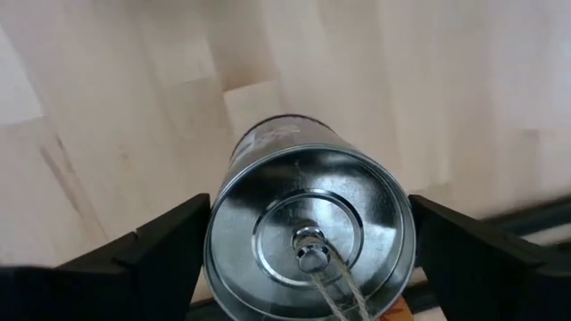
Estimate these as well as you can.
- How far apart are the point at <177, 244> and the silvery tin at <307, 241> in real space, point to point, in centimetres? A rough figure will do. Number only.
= 4
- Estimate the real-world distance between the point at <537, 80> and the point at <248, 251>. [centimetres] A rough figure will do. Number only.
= 31
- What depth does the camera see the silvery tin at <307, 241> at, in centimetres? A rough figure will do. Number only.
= 9
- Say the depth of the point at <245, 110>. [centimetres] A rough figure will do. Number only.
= 24
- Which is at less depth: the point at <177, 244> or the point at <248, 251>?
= point at <177, 244>
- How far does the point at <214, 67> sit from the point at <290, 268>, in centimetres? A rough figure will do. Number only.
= 18
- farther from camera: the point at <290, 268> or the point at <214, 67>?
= point at <214, 67>
